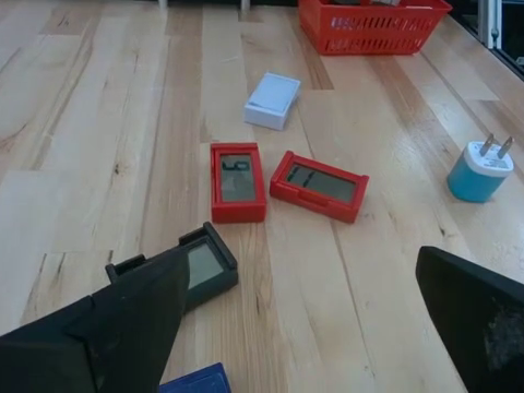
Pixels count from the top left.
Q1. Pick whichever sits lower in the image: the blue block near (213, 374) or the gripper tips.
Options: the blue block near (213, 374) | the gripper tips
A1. the blue block near (213, 374)

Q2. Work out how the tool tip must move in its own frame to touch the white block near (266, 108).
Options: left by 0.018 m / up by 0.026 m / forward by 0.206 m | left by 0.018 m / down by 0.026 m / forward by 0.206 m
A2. left by 0.018 m / up by 0.026 m / forward by 0.206 m

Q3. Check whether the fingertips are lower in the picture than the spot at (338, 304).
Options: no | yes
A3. no

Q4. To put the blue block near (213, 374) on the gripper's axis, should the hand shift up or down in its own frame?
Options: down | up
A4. down

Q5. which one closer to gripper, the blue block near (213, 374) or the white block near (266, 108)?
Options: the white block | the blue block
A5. the blue block

